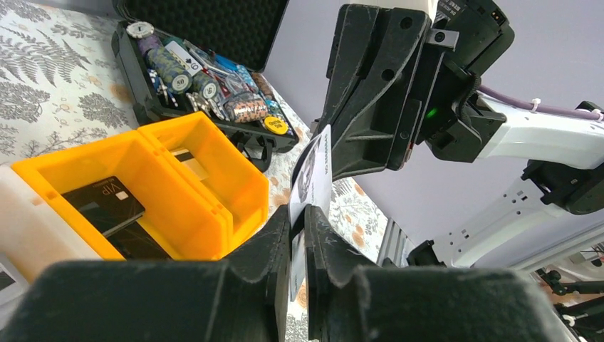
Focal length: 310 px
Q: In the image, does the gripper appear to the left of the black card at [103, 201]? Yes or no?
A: No
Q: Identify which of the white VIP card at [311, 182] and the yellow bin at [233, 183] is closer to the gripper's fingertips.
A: white VIP card
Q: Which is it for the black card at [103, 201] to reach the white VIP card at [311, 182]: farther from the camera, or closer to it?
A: closer
